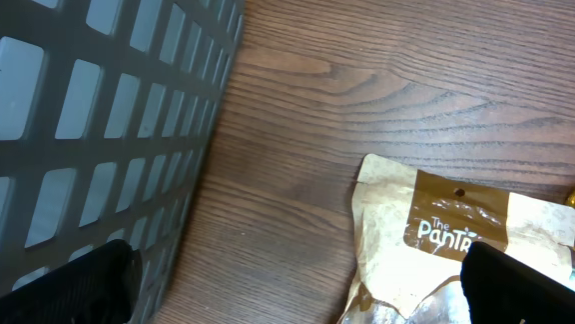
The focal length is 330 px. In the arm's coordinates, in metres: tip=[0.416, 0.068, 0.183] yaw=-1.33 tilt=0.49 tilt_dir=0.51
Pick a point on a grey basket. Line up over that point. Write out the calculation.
Grey basket: pixel (104, 42)
Spot straight below the gripper: (319, 188)
Error right in the picture ≈ -0.066 m
Error up in the picture ≈ 0.069 m
Picture right, in the arm's axes = (cos(yaw), sin(yaw)) = (cos(-1.33), sin(-1.33)) = (0.238, -0.971)
Picture up, in the arm's axes = (-sin(yaw), cos(yaw)) = (0.971, 0.238)
Move = error right × picture right + error up × picture up = -0.066 × (0.238, -0.971) + 0.069 × (0.971, 0.238) = (0.051, 0.081) m
New position = tip + move = (0.416, 0.068) + (0.051, 0.081) = (0.467, 0.149) m
Distance to move = √(0.051² + 0.081²) = 0.096 m
Lined up before moving (within 0.02 m)? 0.096 ≥ 0.02, so no
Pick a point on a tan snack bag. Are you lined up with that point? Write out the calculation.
Tan snack bag: pixel (423, 213)
Spot straight below the gripper: (319, 188)
Error right in the picture ≈ 0.079 m
Error up in the picture ≈ -0.014 m
Picture right, in the arm's axes = (cos(yaw), sin(yaw)) = (cos(-1.33), sin(-1.33)) = (0.238, -0.971)
Picture up, in the arm's axes = (-sin(yaw), cos(yaw)) = (0.971, 0.238)
Move = error right × picture right + error up × picture up = 0.079 × (0.238, -0.971) + (-0.014) × (0.971, 0.238) = (0.005, -0.080) m
New position = tip + move = (0.416, 0.068) + (0.005, -0.080) = (0.421, -0.012) m
Distance to move = √(0.005² + (-0.080)²) = 0.080 m
Lined up (within 0.02 m)? 0.080 ≥ 0.02, so no
